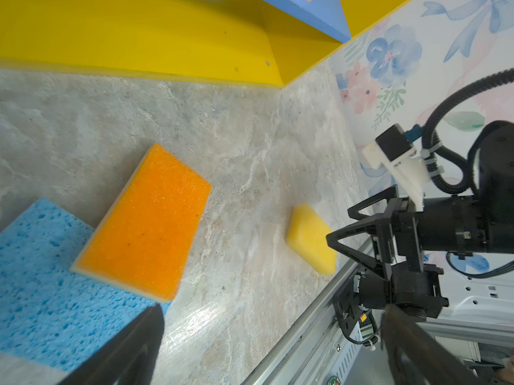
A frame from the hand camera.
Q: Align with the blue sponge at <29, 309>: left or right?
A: Left.
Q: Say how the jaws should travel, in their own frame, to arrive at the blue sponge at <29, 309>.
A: Left 15.0 cm, down 3.9 cm and forward 3.5 cm.
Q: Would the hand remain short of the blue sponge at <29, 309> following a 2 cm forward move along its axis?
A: yes
